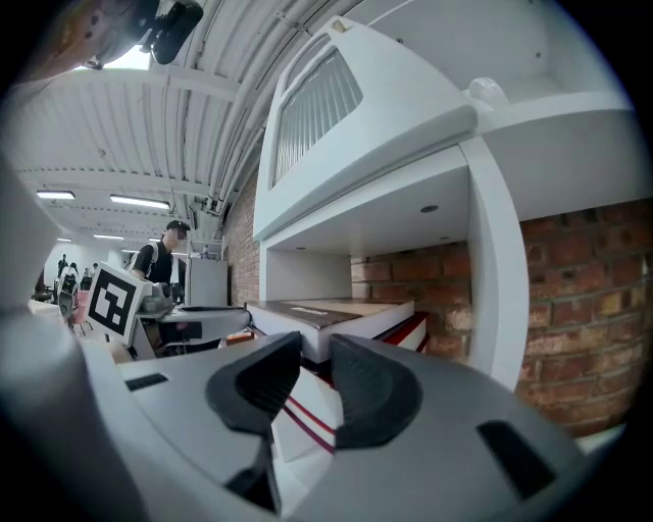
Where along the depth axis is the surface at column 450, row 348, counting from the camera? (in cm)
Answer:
25 cm from the camera.
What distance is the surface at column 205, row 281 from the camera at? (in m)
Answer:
Estimated at 1.73 m.
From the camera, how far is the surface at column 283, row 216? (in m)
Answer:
I'd say 0.17 m.
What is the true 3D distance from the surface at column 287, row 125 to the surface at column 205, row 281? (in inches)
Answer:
That's roughly 85 in.
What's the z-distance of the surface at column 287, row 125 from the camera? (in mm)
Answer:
The camera is 211 mm from the surface at column 287, row 125.
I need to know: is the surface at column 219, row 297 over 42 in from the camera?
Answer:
yes
